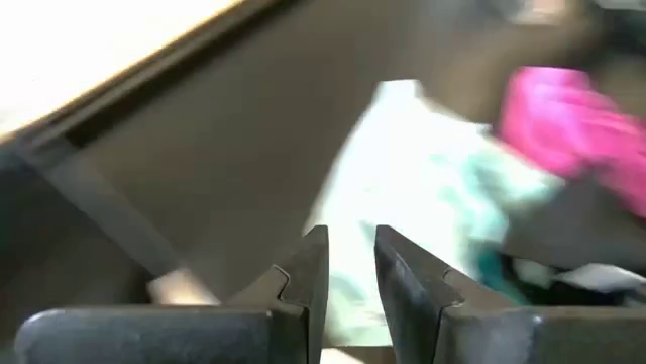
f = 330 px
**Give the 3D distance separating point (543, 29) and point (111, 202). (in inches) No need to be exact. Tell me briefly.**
Just about 24 inches.

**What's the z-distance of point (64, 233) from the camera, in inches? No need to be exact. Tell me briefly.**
10 inches from the camera.

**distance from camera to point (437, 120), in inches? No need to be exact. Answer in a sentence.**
It's roughly 13 inches from the lens.

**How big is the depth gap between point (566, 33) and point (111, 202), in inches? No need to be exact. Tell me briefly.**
9 inches, approximately.

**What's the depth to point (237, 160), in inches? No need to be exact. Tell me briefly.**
12 inches, roughly.

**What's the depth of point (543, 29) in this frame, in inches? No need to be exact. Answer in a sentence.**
It's roughly 19 inches from the lens.

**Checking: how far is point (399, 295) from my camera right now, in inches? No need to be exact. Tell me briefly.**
About 3 inches from the camera.

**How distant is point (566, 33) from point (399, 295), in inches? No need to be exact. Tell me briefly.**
Looks like 24 inches.

